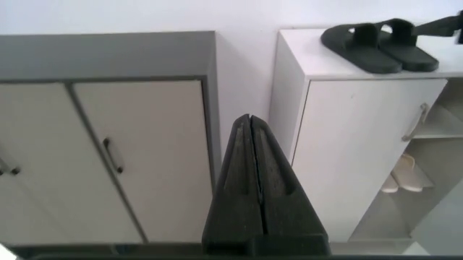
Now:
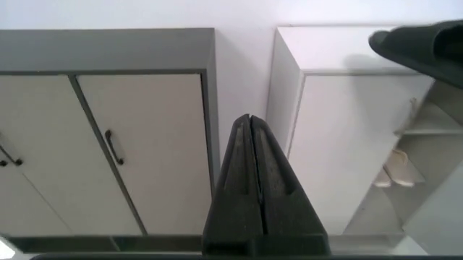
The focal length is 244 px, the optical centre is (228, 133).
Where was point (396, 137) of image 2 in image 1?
[405, 143]
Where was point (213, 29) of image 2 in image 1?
[213, 32]
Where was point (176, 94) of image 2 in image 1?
[175, 101]
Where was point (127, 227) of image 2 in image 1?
[127, 235]
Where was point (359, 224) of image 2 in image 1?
[366, 230]
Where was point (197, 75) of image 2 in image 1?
[198, 82]
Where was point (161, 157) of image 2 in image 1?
[161, 165]
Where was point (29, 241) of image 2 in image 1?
[28, 249]
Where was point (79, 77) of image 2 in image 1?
[75, 85]
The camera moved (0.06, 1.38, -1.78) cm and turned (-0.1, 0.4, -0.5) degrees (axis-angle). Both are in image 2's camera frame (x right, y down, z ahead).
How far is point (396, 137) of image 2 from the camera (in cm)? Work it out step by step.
Same point in image 1: (405, 143)
Lens distortion: small
Corrected for the turn = (405, 143) rotated by (0.1, -0.4, 0.5) degrees = (402, 144)
Disparity in y = 144 - 137 = 7 px, too small to triangulate
Depth by eye ≈ 49.4 cm
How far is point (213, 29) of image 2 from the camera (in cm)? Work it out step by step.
Same point in image 1: (213, 32)
Lens distortion: small
Corrected for the turn = (213, 32) rotated by (0.1, -0.4, 0.5) degrees = (212, 31)
Disparity in y = 31 - 29 = 2 px, too small to triangulate
Depth by eye ≈ 58.5 cm
